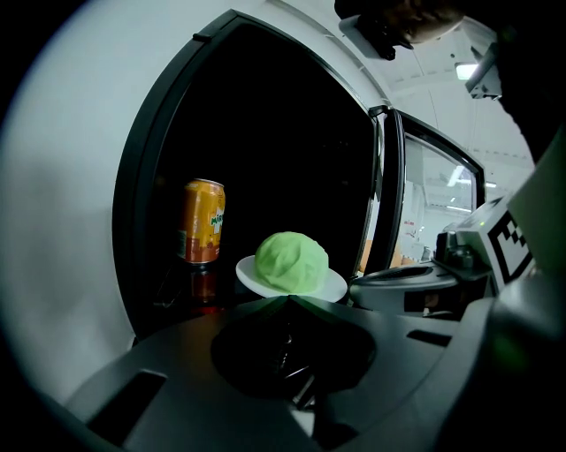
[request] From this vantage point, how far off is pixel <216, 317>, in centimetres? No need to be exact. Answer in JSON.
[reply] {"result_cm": 6}
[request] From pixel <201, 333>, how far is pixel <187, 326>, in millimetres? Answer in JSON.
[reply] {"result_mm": 9}
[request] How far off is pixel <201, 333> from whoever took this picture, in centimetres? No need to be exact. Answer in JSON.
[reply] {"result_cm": 4}
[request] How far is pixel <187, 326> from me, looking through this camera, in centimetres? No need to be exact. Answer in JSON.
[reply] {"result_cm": 4}
